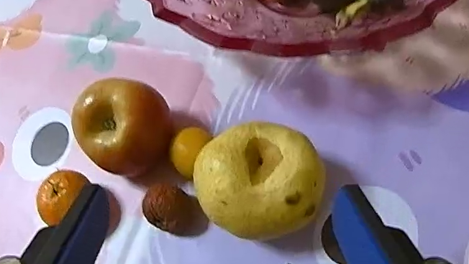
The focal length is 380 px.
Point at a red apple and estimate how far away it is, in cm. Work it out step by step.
Position in the image: (120, 127)
Edge pixels: (71, 110), (170, 141)
Size in the image = sqrt((170 - 71)**2 + (141 - 110)**2) = 104 px
True size ~ 6.8 cm
Depth = focal length * true size / size in the image = 380 * 6.8 / 104 = 24.8 cm
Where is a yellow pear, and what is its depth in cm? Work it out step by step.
Position in the image: (259, 180)
Edge pixels: (198, 201), (321, 160)
Size in the image = sqrt((321 - 198)**2 + (201 - 160)**2) = 130 px
True size ~ 6.8 cm
Depth = focal length * true size / size in the image = 380 * 6.8 / 130 = 19.9 cm
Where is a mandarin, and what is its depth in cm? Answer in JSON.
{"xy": [61, 195], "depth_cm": 22.7}
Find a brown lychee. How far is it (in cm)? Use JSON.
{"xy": [167, 208], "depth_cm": 22.0}
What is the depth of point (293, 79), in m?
0.276
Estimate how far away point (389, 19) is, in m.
0.232
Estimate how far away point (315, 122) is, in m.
0.255
